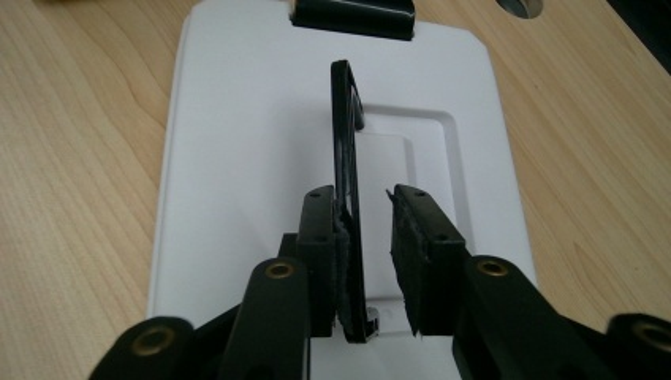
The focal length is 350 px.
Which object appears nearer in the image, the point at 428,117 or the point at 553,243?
the point at 428,117

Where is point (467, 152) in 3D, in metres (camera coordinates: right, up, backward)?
(0.070, 0.020, -0.182)

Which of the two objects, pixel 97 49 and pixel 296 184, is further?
pixel 97 49

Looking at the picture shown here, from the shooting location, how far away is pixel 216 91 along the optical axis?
16.2 cm

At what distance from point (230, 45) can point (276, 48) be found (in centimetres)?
2.3

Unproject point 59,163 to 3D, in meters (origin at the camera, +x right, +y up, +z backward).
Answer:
(-0.131, 0.012, -0.162)

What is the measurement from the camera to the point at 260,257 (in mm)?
143

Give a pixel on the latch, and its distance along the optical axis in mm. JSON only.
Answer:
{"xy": [353, 18], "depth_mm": 183}

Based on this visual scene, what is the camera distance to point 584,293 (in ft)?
0.668

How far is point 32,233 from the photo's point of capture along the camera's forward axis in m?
0.151

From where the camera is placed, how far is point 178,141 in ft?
0.498

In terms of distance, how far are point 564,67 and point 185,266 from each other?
0.950 ft

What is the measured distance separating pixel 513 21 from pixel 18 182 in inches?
12.79

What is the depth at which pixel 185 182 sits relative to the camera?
147 mm

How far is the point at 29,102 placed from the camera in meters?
0.167

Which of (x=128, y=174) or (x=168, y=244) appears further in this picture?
(x=128, y=174)

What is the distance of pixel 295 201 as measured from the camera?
0.154 m

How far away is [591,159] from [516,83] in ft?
0.240

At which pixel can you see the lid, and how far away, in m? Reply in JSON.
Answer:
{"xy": [238, 159], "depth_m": 0.154}
